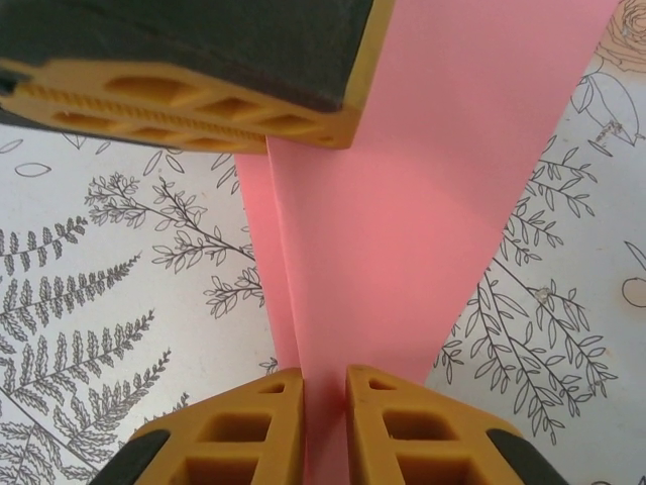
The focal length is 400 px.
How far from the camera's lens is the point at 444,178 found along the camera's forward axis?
112 millimetres

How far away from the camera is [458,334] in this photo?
0.106 m

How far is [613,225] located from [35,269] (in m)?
0.170

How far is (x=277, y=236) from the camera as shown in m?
0.117

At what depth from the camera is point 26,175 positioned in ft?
0.430

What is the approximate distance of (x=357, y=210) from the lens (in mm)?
108

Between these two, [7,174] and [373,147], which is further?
[7,174]

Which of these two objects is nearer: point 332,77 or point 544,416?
point 332,77

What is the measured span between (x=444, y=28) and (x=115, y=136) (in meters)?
0.101

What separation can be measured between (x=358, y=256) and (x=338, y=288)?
0.010 m

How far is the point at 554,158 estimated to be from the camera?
4.60 inches

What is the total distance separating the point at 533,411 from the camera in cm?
9.9

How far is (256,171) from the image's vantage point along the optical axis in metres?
0.123

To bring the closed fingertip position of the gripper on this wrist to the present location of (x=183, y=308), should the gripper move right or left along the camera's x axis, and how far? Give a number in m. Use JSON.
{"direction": "left", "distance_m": 0.041}

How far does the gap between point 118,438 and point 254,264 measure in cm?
5.9

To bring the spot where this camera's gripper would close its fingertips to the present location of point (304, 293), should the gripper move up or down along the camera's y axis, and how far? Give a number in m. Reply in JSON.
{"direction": "up", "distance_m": 0.021}

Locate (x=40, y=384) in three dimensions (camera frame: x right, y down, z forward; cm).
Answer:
(-8.0, 4.0, 11.2)

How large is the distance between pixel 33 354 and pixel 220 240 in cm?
6.3

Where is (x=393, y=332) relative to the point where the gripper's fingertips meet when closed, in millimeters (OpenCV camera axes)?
(17, -10, 10)

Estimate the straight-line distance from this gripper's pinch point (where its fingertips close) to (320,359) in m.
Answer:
0.008

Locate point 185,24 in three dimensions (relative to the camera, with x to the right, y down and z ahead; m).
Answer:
(-0.012, -0.019, 0.035)

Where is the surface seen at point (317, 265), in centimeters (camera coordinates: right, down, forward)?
(-0.2, 0.6, 10.5)

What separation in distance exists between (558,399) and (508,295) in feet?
0.092

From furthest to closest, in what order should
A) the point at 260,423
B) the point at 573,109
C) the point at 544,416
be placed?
1. the point at 573,109
2. the point at 544,416
3. the point at 260,423

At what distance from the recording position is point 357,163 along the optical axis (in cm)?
11.0

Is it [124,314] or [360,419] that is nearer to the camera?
[360,419]

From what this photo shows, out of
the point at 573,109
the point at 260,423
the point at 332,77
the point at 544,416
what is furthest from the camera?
the point at 573,109
